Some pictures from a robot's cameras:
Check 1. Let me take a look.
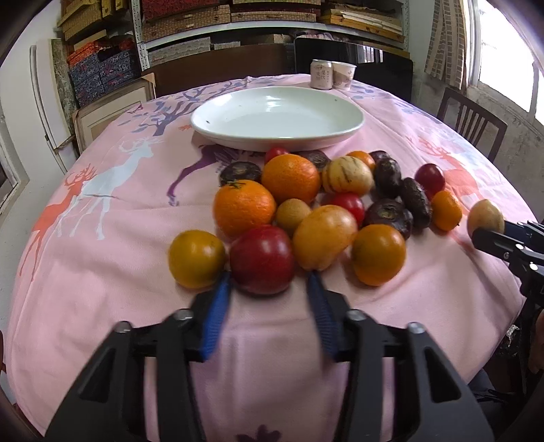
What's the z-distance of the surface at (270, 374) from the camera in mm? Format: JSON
{"answer_mm": 80}

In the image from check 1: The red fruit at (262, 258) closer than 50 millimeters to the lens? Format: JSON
{"answer": false}

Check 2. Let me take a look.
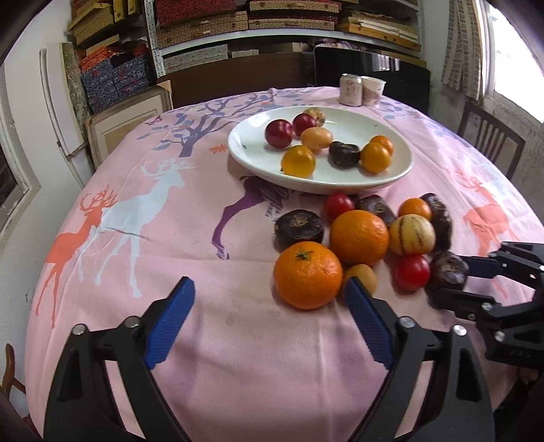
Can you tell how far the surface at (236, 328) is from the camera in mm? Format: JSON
{"answer_mm": 128}

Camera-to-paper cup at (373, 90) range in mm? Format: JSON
{"answer_mm": 438}

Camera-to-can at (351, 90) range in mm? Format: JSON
{"answer_mm": 446}

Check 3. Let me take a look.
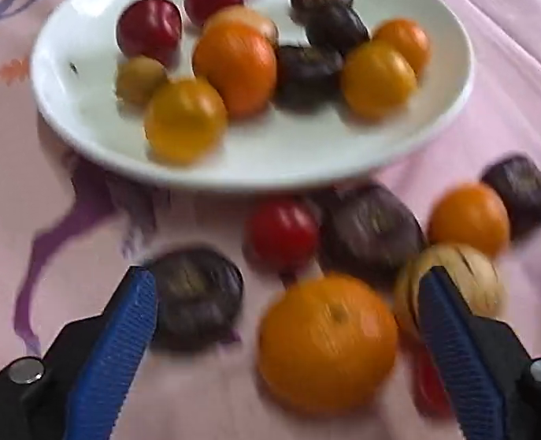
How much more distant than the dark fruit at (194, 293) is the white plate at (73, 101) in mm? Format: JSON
{"answer_mm": 70}

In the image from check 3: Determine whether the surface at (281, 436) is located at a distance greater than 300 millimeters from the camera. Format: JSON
{"answer": false}

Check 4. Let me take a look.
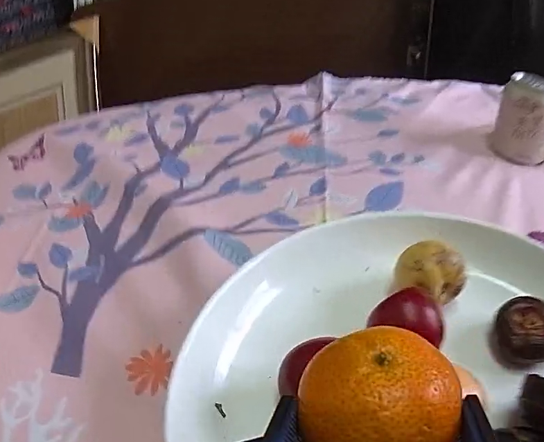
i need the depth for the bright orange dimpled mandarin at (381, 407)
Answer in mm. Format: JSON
{"answer_mm": 91}

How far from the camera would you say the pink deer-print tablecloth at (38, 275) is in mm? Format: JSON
{"answer_mm": 300}

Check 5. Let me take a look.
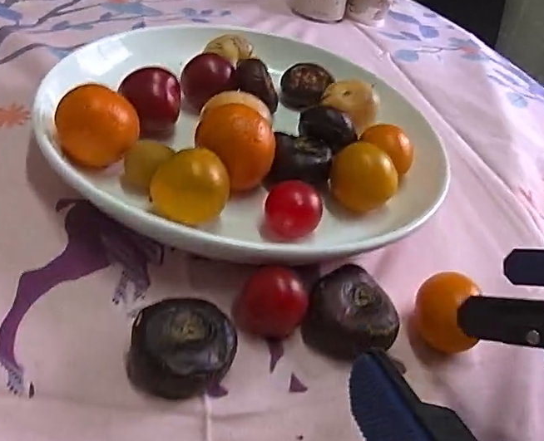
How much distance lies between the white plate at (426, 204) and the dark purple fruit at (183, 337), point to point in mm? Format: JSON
{"answer_mm": 157}

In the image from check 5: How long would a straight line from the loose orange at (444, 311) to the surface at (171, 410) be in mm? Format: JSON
{"answer_mm": 126}

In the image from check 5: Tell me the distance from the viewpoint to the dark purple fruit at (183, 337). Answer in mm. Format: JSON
{"answer_mm": 189}

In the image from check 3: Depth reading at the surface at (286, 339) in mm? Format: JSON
{"answer_mm": 148}

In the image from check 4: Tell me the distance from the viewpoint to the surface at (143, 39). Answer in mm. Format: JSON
{"answer_mm": 1031}

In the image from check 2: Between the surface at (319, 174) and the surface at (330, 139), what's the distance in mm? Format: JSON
{"answer_mm": 61}

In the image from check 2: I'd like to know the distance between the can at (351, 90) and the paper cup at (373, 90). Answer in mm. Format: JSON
{"answer_mm": 69}

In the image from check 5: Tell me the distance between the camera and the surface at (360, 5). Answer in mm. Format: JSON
{"answer_mm": 592}

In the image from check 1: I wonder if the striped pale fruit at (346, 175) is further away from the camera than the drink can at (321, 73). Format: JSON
{"answer": false}

